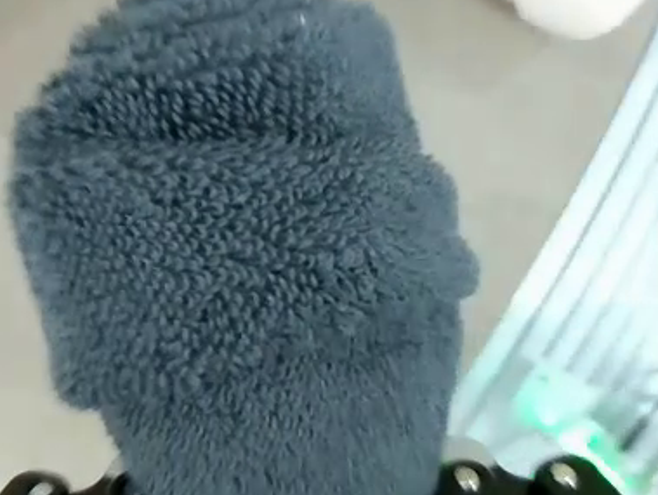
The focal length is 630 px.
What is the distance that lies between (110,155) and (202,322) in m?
0.027

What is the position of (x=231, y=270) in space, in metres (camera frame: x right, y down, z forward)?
(-0.013, 0.003, 0.085)

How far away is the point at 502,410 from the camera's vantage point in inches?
20.22

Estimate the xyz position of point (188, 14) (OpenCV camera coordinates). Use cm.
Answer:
(-2.1, -3.5, 8.8)

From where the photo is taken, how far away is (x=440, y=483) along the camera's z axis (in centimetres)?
10.7

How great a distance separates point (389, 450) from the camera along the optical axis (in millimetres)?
97

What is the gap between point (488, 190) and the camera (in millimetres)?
322

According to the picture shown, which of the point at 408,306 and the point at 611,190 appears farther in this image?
the point at 611,190

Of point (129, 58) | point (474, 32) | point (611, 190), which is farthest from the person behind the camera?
point (611, 190)

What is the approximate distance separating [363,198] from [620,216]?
0.481m

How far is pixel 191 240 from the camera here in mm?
84

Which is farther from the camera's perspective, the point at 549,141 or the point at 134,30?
the point at 549,141

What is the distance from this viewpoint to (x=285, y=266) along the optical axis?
0.282ft

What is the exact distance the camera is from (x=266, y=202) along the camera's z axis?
8.5 cm

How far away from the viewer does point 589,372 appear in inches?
20.62

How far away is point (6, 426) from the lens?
311 mm

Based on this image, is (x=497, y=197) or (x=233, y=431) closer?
(x=233, y=431)

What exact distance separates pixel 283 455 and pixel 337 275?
29 millimetres

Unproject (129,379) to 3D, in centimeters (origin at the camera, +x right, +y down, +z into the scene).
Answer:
(-2.9, 1.9, 8.7)

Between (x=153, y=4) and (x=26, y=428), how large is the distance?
11.70 inches

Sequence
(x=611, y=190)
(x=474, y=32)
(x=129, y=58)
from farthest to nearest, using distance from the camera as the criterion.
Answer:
(x=611, y=190)
(x=474, y=32)
(x=129, y=58)

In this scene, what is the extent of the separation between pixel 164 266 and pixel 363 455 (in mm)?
42

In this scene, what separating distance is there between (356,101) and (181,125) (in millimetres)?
26
